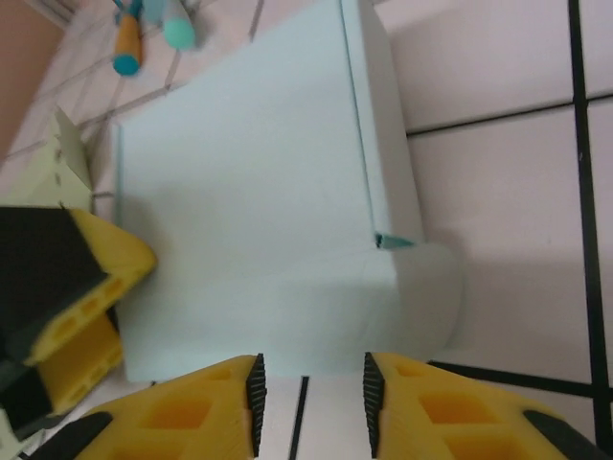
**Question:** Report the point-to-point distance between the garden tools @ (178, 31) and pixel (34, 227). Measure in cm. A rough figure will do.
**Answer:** Approx. 23 cm

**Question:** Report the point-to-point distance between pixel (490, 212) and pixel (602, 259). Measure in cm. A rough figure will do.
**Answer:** Approx. 4 cm

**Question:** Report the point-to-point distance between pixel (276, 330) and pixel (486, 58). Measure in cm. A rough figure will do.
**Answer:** Approx. 15 cm

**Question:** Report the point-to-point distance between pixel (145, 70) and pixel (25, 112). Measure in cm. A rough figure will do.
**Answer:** Approx. 41 cm

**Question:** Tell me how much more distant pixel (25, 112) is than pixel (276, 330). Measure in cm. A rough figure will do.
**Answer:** Approx. 50 cm

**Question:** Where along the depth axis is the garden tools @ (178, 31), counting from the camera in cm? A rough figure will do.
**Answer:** Approx. 31 cm

